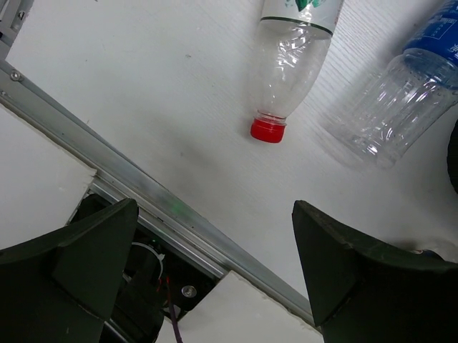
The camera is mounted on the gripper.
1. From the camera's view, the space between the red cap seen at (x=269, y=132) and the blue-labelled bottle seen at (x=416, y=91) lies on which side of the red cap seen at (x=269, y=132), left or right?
Right
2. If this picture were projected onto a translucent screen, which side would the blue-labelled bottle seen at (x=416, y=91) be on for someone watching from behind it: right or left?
Left
